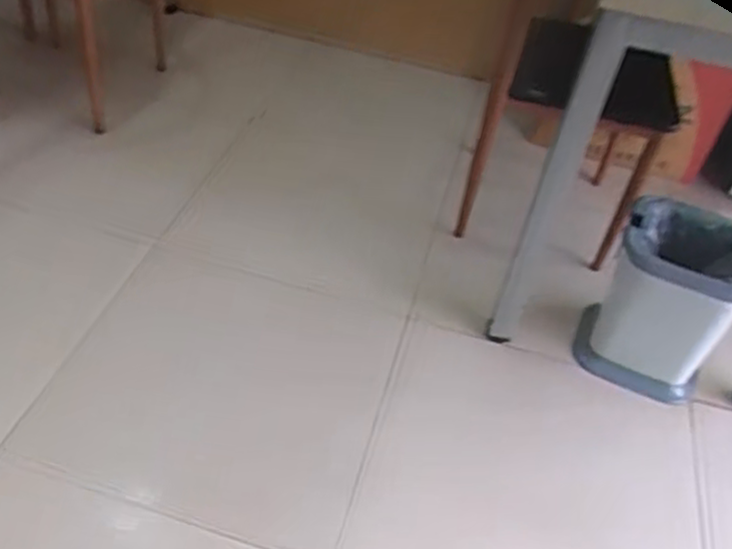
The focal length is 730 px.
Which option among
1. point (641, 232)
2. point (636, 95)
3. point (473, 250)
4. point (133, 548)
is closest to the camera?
point (133, 548)

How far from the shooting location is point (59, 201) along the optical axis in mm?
1556

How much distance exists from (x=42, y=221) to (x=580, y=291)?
1187 millimetres

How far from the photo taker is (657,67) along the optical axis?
121.0 centimetres

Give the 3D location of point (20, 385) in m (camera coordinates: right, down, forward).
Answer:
(-0.827, 0.265, 1.723)

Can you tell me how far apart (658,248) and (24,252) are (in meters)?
1.352

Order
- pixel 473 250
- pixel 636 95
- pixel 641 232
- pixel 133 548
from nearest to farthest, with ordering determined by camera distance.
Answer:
pixel 133 548 < pixel 636 95 < pixel 641 232 < pixel 473 250

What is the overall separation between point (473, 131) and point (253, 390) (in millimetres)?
825

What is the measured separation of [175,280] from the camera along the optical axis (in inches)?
61.98

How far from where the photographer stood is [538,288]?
59.42 inches

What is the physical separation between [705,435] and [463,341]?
0.501 metres

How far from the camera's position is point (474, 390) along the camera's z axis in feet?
4.977

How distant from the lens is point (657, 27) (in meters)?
1.093

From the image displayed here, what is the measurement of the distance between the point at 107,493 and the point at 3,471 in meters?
0.171

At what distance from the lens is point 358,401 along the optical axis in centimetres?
155.6

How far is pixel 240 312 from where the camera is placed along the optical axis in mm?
1590

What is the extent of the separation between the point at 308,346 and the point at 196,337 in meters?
0.245

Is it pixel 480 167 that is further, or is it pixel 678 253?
pixel 480 167

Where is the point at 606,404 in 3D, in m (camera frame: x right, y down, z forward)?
(0.481, 0.260, 1.495)

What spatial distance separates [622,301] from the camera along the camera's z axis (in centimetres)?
139.5

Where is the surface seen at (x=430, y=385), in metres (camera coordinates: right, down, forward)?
(0.133, 0.230, 1.532)

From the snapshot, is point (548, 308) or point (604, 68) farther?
point (548, 308)

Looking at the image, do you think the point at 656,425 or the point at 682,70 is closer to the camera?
the point at 656,425
